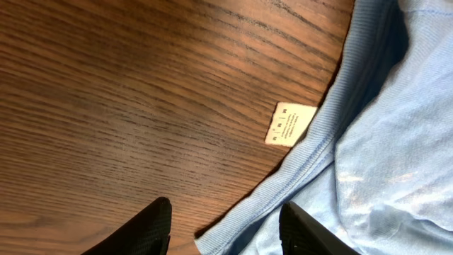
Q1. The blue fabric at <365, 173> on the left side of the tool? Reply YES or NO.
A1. NO

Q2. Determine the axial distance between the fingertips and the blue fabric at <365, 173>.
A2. 5 centimetres

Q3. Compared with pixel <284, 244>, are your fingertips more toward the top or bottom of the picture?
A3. top

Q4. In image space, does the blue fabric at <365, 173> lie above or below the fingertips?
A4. above

